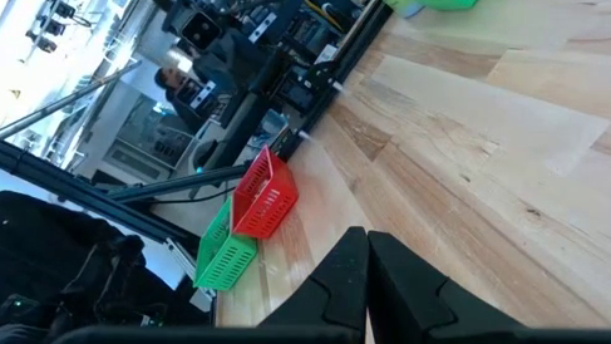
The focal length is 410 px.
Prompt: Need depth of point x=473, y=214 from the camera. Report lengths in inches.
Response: Roughly 11.9 in.

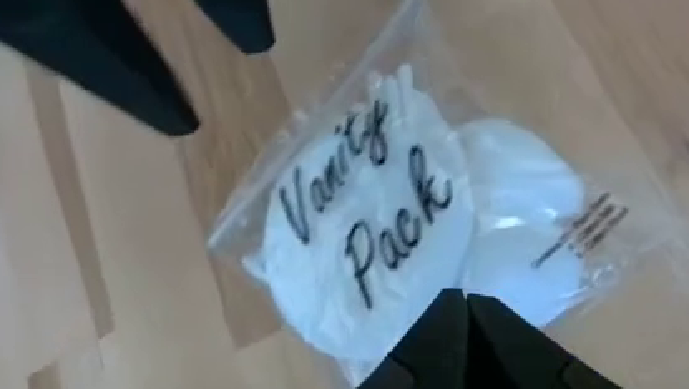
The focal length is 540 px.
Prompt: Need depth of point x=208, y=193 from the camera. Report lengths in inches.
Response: Roughly 7.4 in.

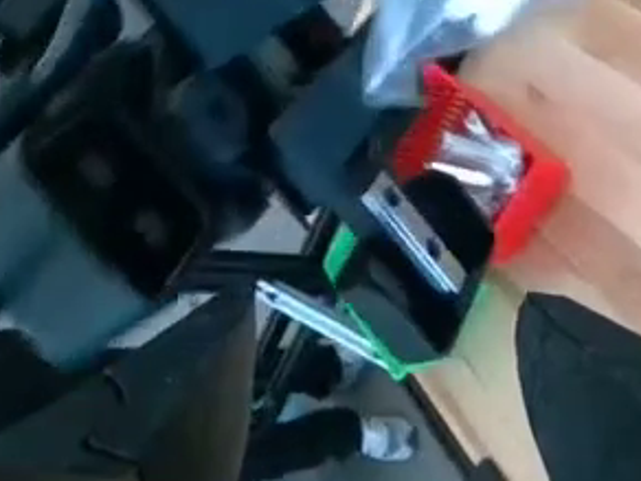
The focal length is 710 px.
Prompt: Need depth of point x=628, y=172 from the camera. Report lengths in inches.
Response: Roughly 19.4 in.

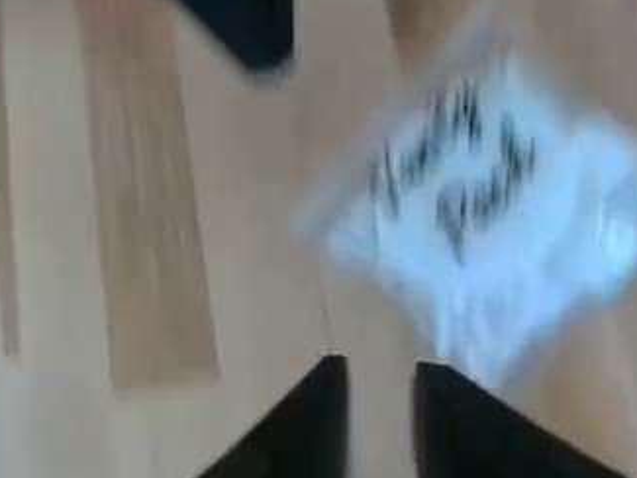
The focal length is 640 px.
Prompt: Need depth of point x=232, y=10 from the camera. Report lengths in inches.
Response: Roughly 5.9 in.

